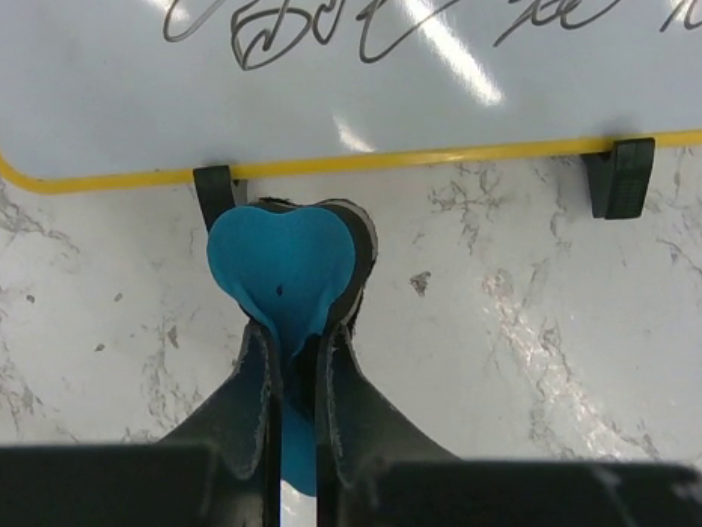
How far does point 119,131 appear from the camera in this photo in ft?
0.690

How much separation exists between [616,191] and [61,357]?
0.233 meters

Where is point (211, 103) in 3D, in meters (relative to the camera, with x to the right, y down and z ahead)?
(-0.049, -0.057, 0.206)

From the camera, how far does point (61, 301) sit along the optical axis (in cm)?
24.8

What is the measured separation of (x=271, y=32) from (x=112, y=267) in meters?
0.123

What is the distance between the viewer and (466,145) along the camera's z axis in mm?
220

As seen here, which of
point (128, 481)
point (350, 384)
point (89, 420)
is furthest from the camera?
point (89, 420)

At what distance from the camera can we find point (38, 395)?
0.247 m

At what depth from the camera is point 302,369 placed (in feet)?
0.396

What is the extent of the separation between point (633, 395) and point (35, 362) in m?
0.253

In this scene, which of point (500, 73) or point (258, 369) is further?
point (500, 73)

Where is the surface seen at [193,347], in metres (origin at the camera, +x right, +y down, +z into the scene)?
(-0.067, 0.036, 0.248)

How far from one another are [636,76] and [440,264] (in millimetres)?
98

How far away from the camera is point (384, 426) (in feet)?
0.291

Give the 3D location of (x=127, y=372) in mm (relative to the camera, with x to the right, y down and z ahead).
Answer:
(-96, 47, 247)

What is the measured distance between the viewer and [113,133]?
21.1 cm

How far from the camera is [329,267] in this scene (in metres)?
0.129

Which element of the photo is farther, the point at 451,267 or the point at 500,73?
the point at 451,267

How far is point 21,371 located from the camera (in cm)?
24.7

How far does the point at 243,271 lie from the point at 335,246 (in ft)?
0.074

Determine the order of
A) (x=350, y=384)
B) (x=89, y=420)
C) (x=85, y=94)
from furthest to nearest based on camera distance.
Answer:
1. (x=89, y=420)
2. (x=85, y=94)
3. (x=350, y=384)

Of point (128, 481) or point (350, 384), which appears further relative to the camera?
point (350, 384)

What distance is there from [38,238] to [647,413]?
0.267 metres
